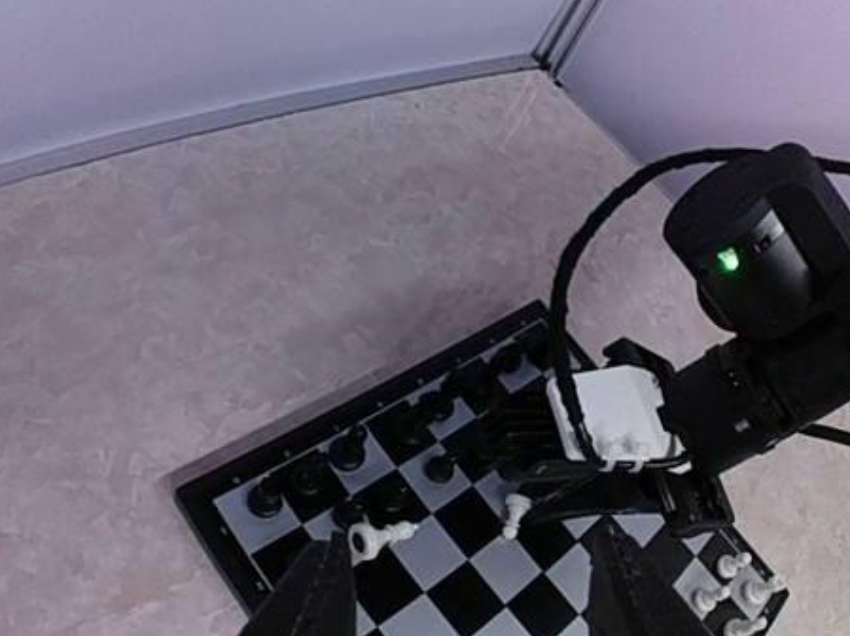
Query: How far from the camera would you say the white pawn at (370,538) is? Roughly is fine.
Result: About 298 mm.
Query: The white pawn at (370,538) is on the left or the right of the end effector?
Result: Left for the white pawn at (370,538).
